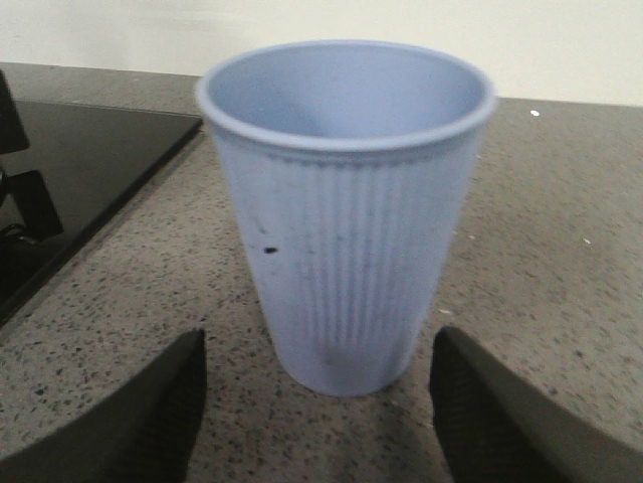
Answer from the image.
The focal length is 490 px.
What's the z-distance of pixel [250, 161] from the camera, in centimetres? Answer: 12.1 cm.
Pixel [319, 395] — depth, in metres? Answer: 0.181 m.
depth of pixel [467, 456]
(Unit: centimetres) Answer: 9.6 cm.
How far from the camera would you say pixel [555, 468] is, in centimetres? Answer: 6.3 cm.
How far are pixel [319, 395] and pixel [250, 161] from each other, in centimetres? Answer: 10.0 cm.
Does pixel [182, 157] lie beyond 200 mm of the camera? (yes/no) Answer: Yes.
